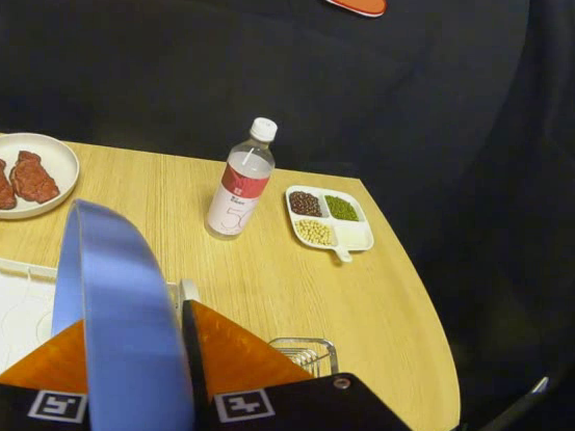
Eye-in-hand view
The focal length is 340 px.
What's the camera depth reading for the light wooden table located at (x=413, y=310) in centimeters? Round it. Number only.
50
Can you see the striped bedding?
nope
Give the pixel coordinates of a white plate.
(x=16, y=176)
